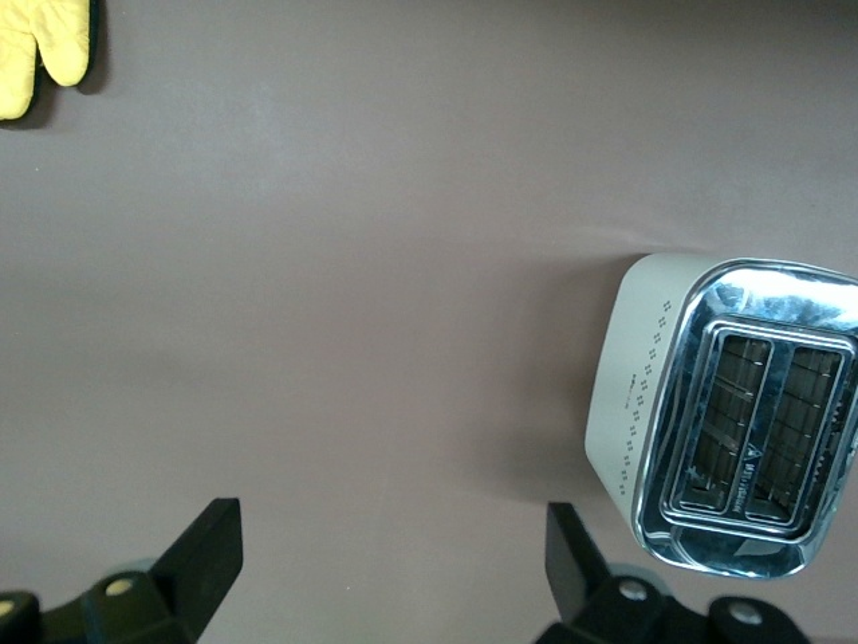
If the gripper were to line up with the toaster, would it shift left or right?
Right

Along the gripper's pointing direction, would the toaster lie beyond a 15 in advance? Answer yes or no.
No

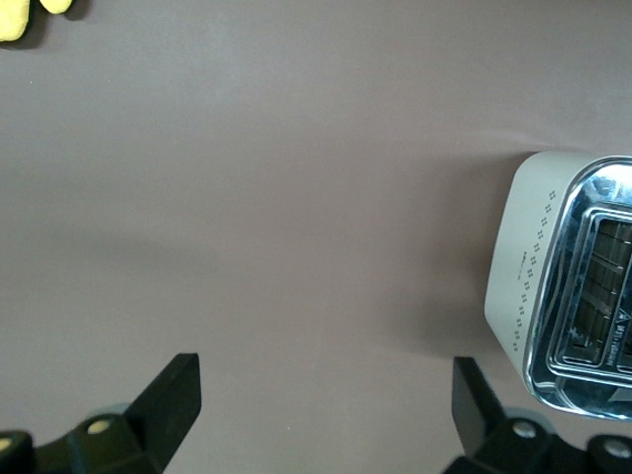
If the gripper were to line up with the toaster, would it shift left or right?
Right

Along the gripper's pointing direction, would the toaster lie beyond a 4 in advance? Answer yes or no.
Yes

